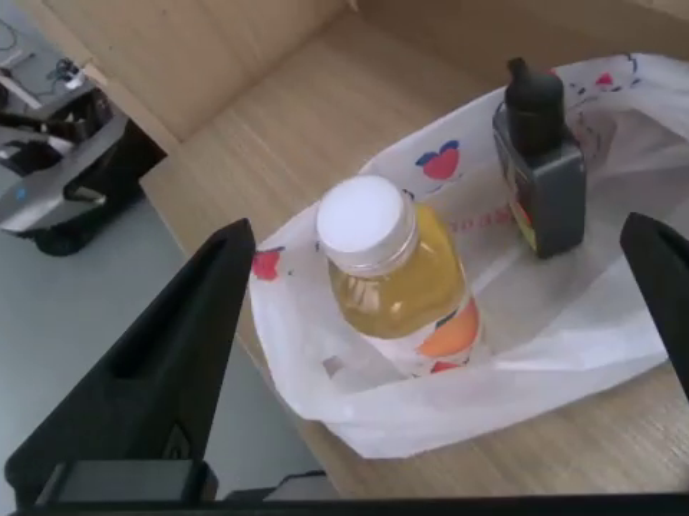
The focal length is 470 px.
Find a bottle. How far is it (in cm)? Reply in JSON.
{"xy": [398, 285], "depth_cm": 19.9}
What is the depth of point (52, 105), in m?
1.67
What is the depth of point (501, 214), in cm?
37.2
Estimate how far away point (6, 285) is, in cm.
160.0
